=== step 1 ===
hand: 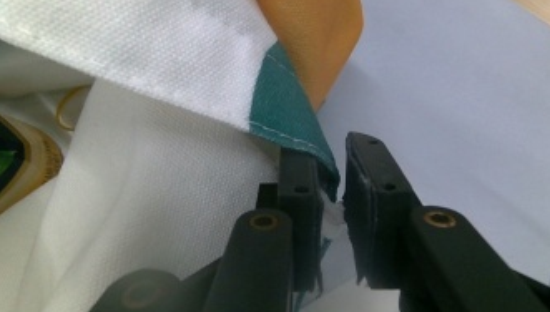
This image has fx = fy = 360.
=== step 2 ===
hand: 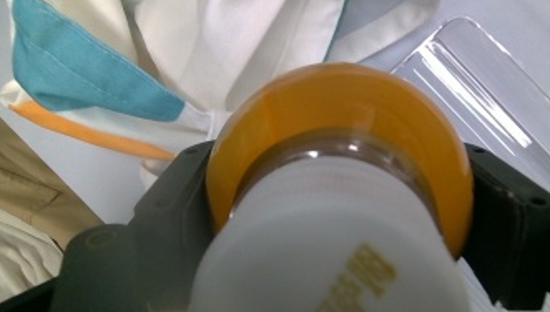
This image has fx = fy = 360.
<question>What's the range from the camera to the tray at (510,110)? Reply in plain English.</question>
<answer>Roughly 263 mm from the viewpoint.</answer>
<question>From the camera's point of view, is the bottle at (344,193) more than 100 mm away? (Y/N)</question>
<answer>N</answer>
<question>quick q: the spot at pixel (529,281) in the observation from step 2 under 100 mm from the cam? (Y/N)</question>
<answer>Y</answer>
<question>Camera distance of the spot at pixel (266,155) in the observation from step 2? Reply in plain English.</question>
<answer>78 mm from the camera.</answer>
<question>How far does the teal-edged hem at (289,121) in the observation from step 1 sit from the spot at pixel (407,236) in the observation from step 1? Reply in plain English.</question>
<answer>Best guess: 40 mm.</answer>
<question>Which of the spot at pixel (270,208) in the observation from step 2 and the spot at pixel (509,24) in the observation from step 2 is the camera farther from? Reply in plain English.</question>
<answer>My answer is the spot at pixel (509,24) in the observation from step 2.</answer>
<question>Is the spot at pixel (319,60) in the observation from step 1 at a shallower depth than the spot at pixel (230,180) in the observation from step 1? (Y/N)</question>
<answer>N</answer>
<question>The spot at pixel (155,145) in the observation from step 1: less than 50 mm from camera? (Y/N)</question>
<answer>N</answer>
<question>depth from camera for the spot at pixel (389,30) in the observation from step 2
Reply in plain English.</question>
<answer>Estimated at 271 mm.</answer>
